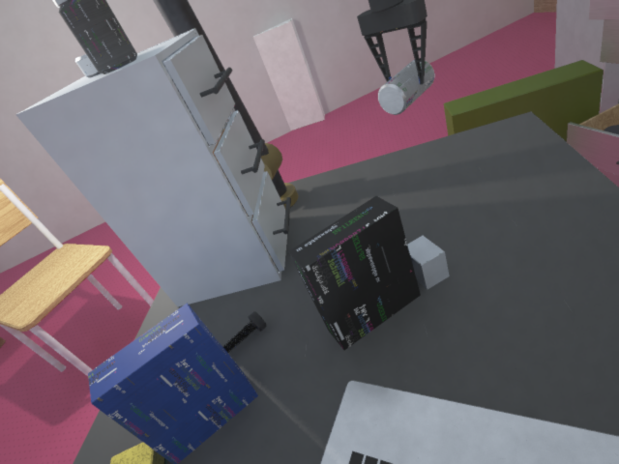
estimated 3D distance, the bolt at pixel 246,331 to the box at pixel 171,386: 20.2 cm
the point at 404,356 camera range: 57.5 cm
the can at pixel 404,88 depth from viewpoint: 72.9 cm
